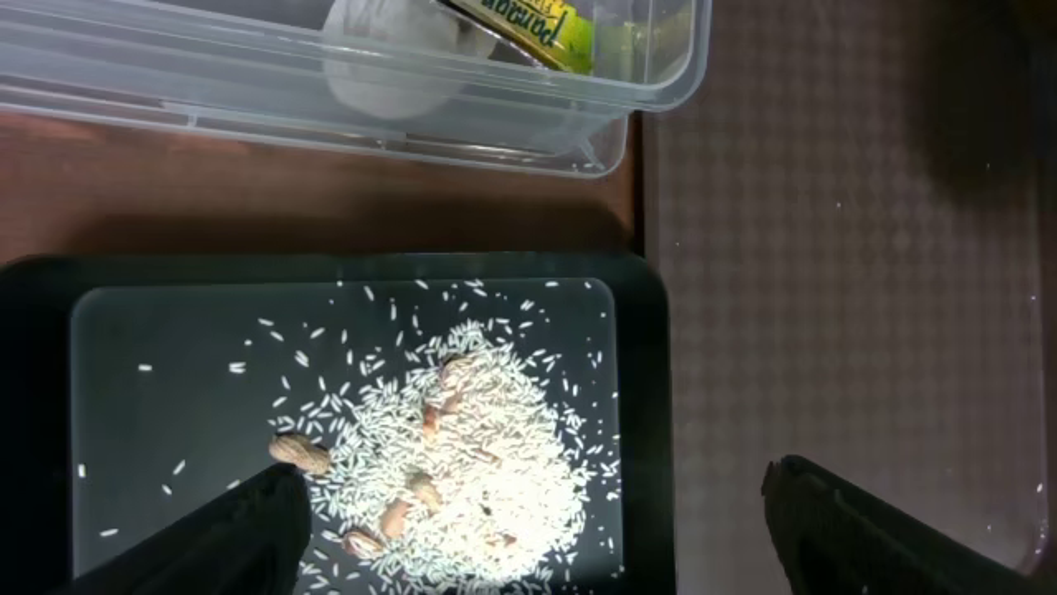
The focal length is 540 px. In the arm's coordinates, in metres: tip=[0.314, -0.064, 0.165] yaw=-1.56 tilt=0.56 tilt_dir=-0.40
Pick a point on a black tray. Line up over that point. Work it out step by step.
Black tray: at (134, 299)
Where the gripper would land: (445, 387)
Error right in the image: about -0.136 m
Error up in the image: about 0.039 m
Image right, in the arm's axes = (cos(yaw), sin(yaw)) = (cos(-1.56), sin(-1.56)) = (0.011, -1.000)
Image up, in the arm's axes = (-sin(yaw), cos(yaw)) = (1.000, 0.011)
Move = error right * image right + error up * image up = -0.136 * (0.011, -1.000) + 0.039 * (1.000, 0.011) = (0.038, 0.136) m
Target = tip + move = (0.314, -0.064) + (0.038, 0.136) = (0.352, 0.072) m
Distance to move = sqrt(0.038^2 + 0.136^2) = 0.141 m
Lined up to begin with (within 0.02 m)? 0.141 >= 0.02, so no
